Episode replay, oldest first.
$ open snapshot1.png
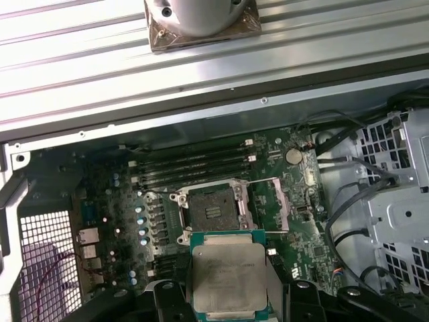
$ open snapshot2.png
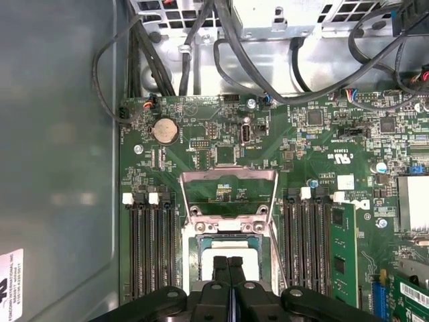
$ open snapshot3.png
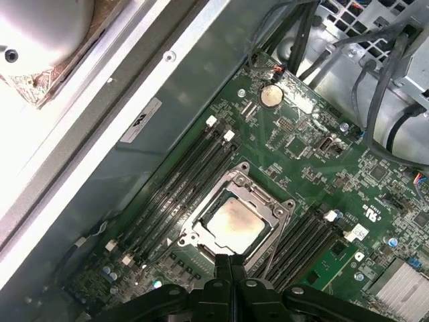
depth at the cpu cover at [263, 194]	9.7 inches
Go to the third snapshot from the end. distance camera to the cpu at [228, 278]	6.1 inches
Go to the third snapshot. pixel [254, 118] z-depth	9.9 inches
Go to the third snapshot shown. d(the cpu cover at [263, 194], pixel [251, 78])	4.3 inches
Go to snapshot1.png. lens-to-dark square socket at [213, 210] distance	13.2 inches
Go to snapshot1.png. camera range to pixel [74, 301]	11.2 inches
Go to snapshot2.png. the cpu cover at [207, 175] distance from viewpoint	8.4 inches
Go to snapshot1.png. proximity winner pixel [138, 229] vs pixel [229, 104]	pixel [229, 104]
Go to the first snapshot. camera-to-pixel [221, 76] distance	14.6 inches
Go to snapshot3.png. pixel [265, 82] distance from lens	9.9 inches
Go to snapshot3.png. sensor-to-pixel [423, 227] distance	9.6 inches
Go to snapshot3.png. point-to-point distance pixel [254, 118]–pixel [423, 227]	7.4 inches
